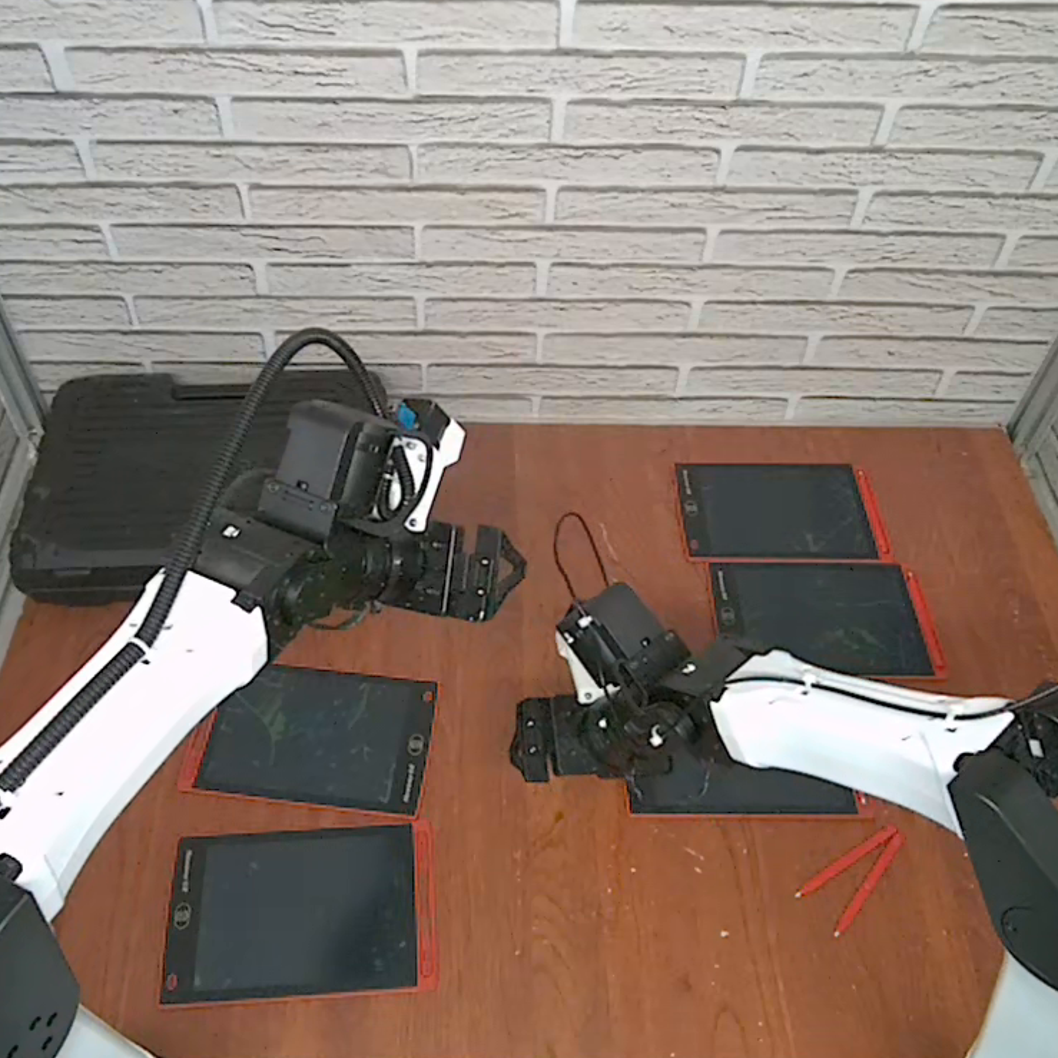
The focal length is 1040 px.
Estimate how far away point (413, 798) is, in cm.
93.1
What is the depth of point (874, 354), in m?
1.199
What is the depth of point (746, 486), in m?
1.180
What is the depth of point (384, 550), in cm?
68.3
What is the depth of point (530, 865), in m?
0.902
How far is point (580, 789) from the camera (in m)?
0.946
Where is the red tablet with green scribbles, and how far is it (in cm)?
(879, 613), 107.2 cm
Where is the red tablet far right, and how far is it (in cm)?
(729, 507), 115.8 cm
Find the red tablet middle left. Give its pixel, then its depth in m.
(365, 743), 0.967 m
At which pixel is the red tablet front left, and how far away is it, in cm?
(282, 912), 135.8 cm
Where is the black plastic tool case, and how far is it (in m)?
(123, 470), 1.087 m
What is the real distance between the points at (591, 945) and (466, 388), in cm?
64.1
